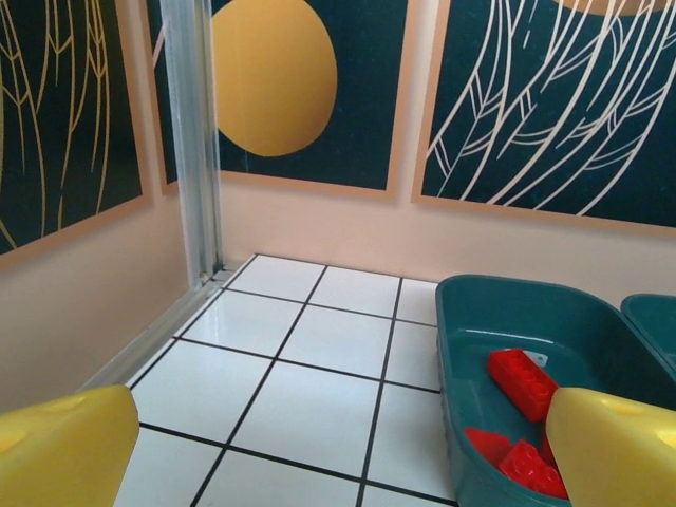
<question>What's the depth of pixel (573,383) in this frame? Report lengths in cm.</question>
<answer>37.2 centimeters</answer>
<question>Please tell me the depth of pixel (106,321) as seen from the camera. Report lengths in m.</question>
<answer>0.415 meters</answer>
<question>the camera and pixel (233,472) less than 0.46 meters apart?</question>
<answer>yes</answer>
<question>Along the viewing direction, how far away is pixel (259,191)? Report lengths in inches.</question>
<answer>21.2 inches</answer>
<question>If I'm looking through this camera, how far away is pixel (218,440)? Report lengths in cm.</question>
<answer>30.0 centimeters</answer>
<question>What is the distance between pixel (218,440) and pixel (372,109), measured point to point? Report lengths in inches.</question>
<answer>14.3 inches</answer>
